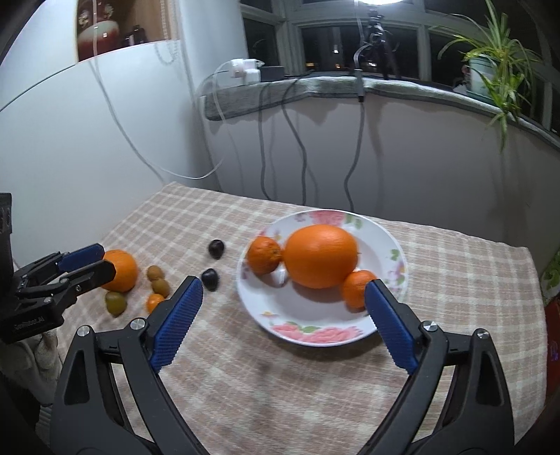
- the large orange located at <121, 270> depth (from camera): 22 cm
- the flowered plate located at <385, 242> depth (from camera): 23 cm
- the spot at <159, 117> depth (from camera): 44 cm
- the spot at <220, 55> depth (from camera): 53 cm
- the spot at <162, 378> depth (from camera): 15 cm
